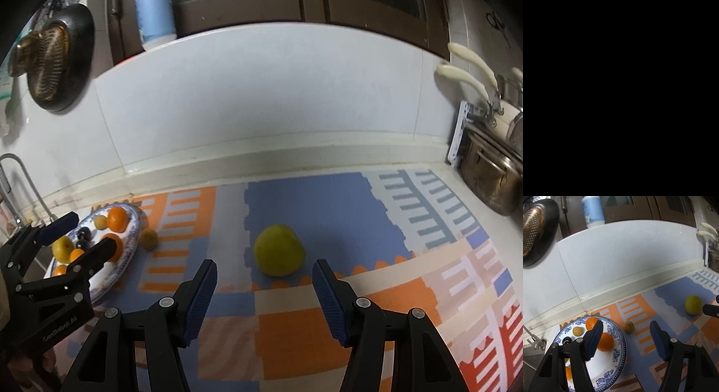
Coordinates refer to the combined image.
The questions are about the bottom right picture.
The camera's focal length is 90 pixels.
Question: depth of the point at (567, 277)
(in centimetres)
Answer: About 24.7 cm.

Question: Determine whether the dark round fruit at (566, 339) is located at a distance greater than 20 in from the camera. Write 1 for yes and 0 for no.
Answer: 0

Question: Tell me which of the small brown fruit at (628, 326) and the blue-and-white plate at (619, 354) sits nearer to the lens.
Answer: Looks like the blue-and-white plate.

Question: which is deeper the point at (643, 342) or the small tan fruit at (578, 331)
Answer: The small tan fruit at (578, 331) is further.

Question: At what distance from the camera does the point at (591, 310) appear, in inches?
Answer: 11.9 in or so.

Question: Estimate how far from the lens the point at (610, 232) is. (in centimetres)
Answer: The camera is 22.5 cm from the point at (610, 232).

